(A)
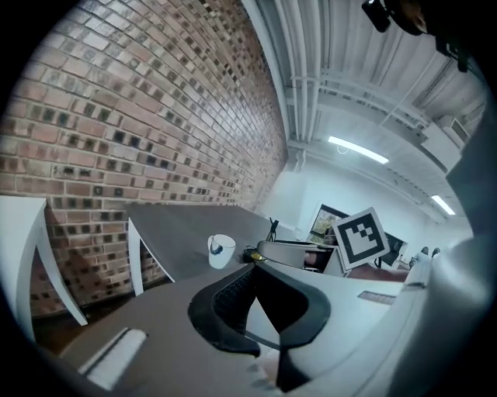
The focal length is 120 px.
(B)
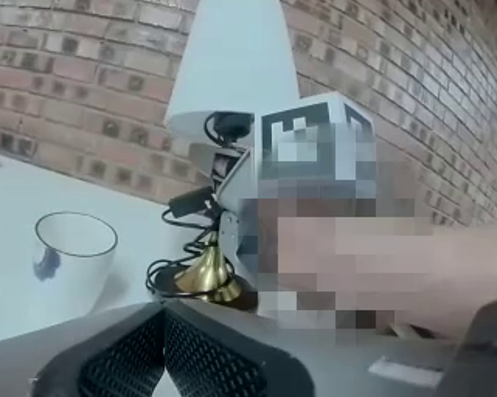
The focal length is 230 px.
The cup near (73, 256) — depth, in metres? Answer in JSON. {"estimate_m": 0.14}
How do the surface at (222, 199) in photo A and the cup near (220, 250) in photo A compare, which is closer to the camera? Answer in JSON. {"estimate": "cup near (220, 250) in photo A"}
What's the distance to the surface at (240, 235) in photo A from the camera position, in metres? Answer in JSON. {"estimate_m": 0.66}
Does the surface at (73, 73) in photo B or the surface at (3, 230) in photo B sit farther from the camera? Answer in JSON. {"estimate": "surface at (73, 73) in photo B"}
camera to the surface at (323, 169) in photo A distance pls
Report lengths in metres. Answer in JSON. {"estimate_m": 2.92}
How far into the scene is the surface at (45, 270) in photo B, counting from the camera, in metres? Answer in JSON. {"estimate_m": 0.14}
